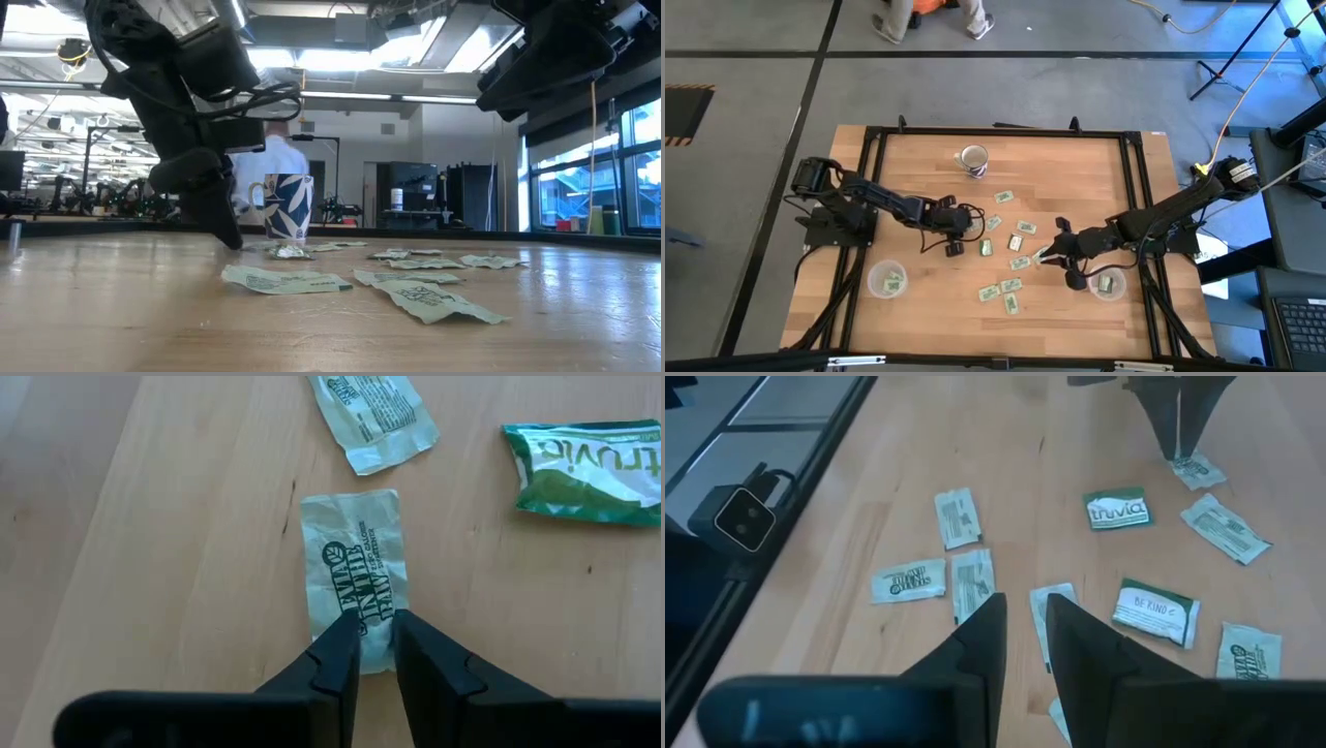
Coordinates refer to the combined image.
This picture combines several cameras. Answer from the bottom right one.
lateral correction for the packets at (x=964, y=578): left
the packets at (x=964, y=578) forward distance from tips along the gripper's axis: 5.8 inches
